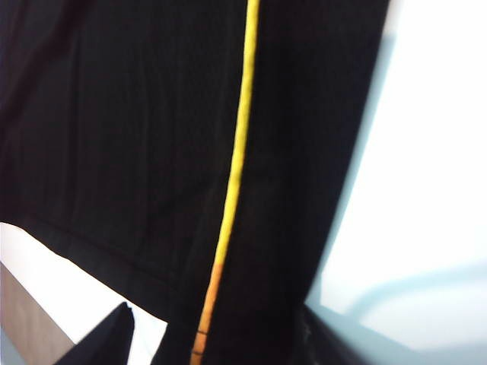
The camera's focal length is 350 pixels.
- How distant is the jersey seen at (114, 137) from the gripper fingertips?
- 111 mm.
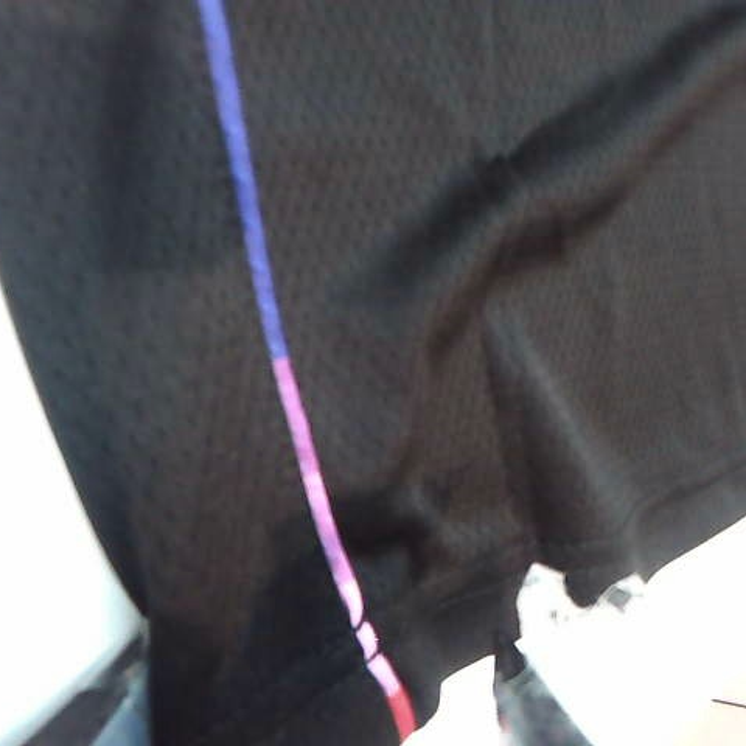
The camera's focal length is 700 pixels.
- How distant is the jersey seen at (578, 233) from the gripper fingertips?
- 106 mm.
